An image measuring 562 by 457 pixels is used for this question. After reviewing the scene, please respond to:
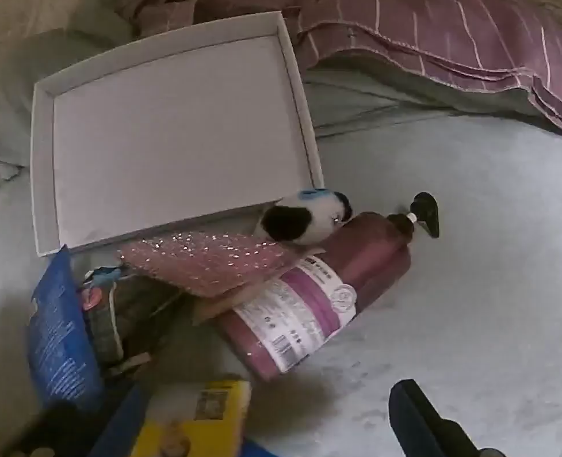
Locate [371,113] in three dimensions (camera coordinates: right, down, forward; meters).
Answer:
(0.100, -0.130, 0.370)

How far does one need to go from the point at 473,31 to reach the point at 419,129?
157 millimetres

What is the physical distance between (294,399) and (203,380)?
0.063 m

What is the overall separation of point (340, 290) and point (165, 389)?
13.0 centimetres

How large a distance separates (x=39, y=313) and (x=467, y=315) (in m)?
0.333

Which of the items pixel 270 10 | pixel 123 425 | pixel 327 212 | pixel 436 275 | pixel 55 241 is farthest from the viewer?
pixel 270 10

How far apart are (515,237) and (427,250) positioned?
0.315ft

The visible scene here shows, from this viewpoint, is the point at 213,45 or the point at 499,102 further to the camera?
the point at 499,102

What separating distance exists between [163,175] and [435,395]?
290mm

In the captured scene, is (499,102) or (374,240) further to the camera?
(499,102)

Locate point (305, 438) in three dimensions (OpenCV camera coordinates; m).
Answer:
(0.016, 0.128, 0.190)

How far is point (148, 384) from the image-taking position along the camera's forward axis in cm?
21.8

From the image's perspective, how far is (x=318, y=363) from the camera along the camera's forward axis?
222mm

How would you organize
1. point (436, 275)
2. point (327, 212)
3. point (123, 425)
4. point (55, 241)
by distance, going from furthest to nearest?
1. point (55, 241)
2. point (436, 275)
3. point (327, 212)
4. point (123, 425)

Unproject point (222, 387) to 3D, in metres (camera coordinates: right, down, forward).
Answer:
(-0.034, 0.092, 0.191)

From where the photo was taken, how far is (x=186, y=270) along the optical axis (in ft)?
0.659

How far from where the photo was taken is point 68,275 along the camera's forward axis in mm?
217

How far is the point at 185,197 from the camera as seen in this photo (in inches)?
12.34

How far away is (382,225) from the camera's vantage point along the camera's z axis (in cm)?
23.0

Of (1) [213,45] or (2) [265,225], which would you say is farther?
(1) [213,45]

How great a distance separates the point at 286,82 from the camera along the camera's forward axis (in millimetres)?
328

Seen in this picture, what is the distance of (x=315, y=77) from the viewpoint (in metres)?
0.332

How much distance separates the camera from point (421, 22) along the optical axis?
0.322 m
